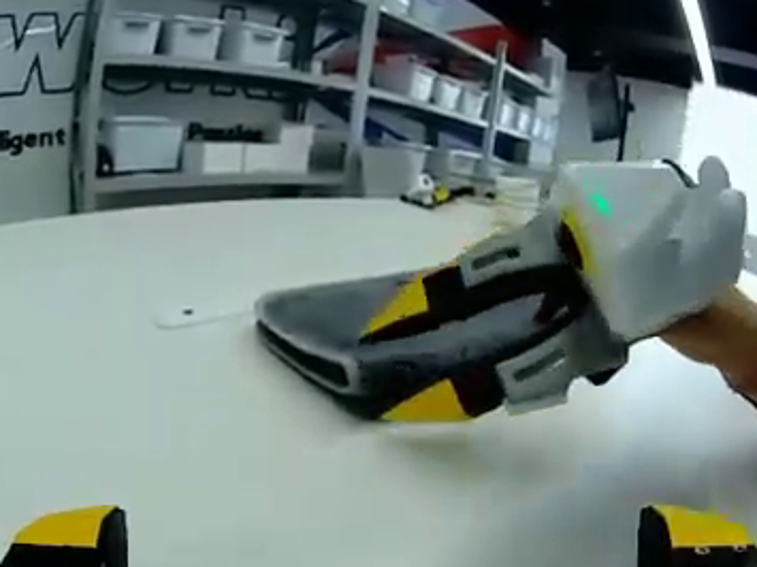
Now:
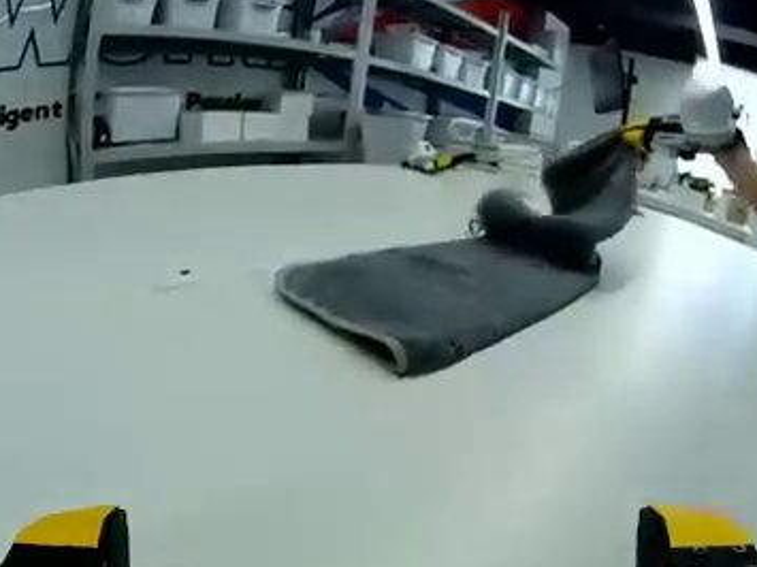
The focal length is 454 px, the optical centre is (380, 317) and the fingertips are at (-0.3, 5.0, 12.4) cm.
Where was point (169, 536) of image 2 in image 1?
[170, 566]
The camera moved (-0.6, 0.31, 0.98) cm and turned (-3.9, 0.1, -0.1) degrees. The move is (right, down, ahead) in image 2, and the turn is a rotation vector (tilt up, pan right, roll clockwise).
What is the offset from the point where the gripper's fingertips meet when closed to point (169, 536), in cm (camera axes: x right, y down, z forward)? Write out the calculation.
Match in image 1: (170, 566)
Lens distortion: too large to triangulate
Estimated depth: about 14.0 cm
Right of the camera: about -7.8 cm
Down from the camera: about 8.1 cm
Offset = (right, down, depth) - fingertips = (-7.8, 8.1, 14.0) - (-0.3, 5.0, 12.4) = (-7.5, 3.1, 1.6) cm
Between the fingers? no
